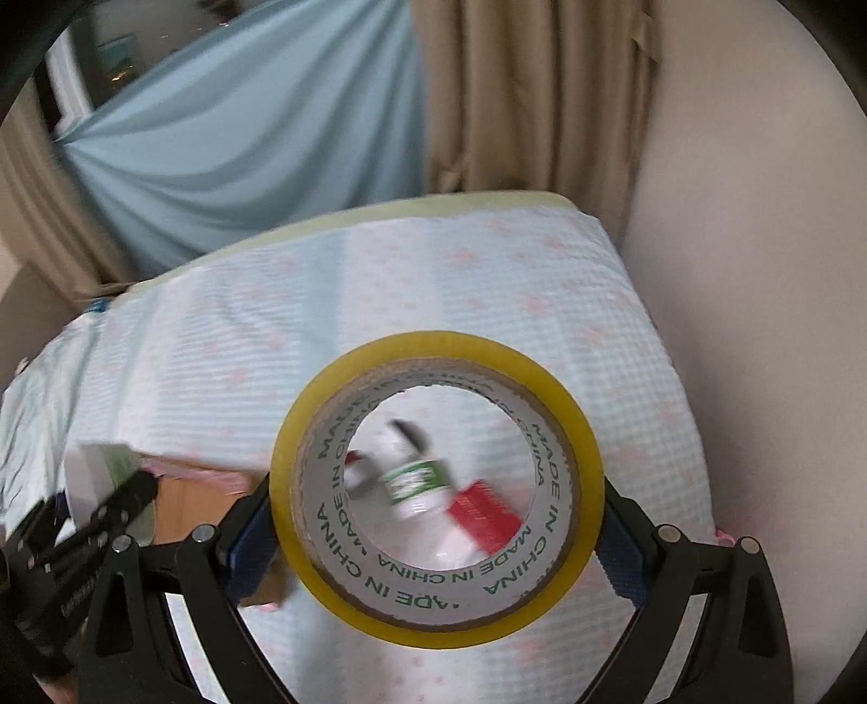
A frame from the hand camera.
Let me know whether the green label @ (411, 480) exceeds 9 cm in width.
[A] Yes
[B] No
B

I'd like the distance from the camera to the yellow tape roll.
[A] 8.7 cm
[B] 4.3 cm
A

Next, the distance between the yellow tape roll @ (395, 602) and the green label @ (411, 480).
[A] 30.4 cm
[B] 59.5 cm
A

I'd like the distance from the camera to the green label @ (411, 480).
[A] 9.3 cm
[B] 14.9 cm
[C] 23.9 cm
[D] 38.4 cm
D

